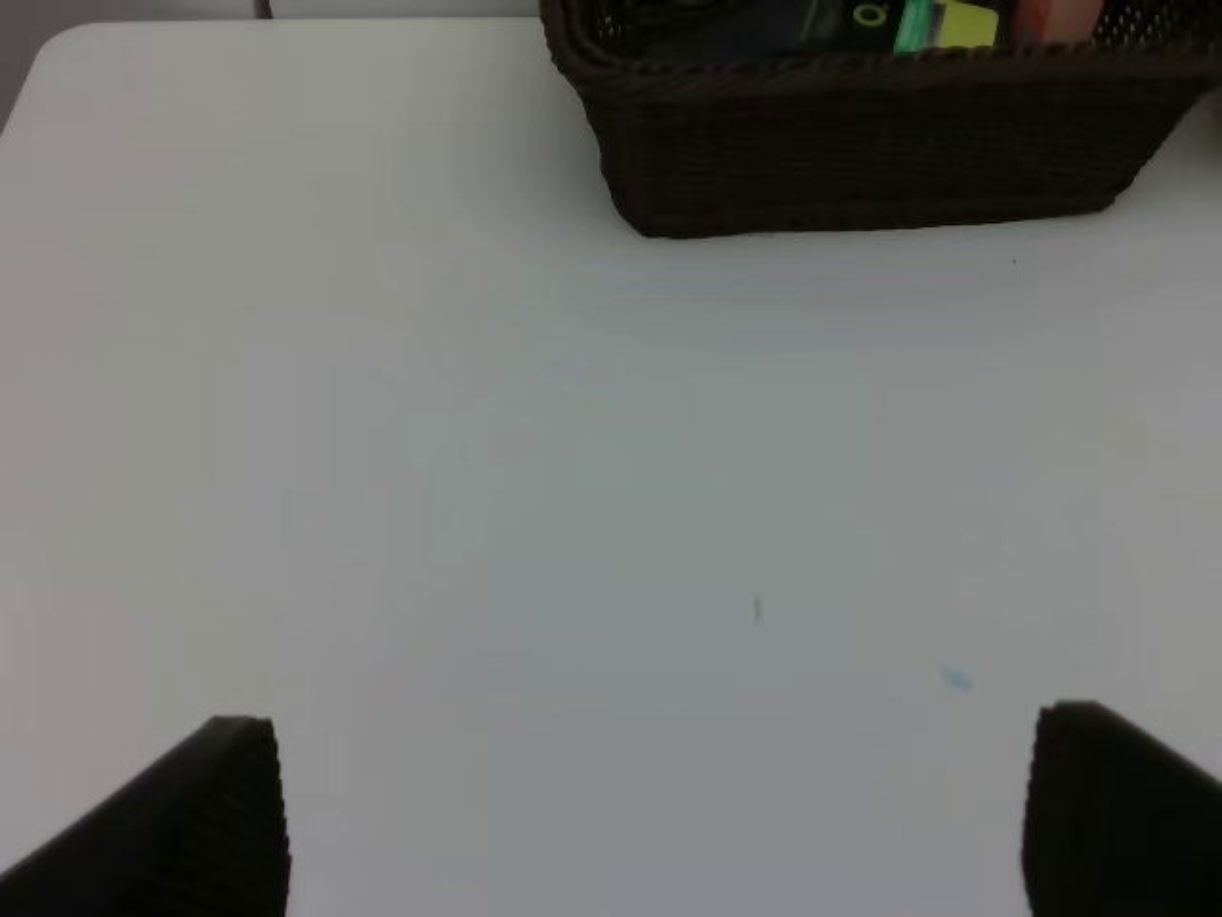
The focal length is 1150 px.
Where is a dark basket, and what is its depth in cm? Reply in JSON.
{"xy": [858, 153], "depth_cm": 49.2}
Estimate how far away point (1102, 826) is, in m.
0.105
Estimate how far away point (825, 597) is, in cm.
42.9
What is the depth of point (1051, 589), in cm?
43.3
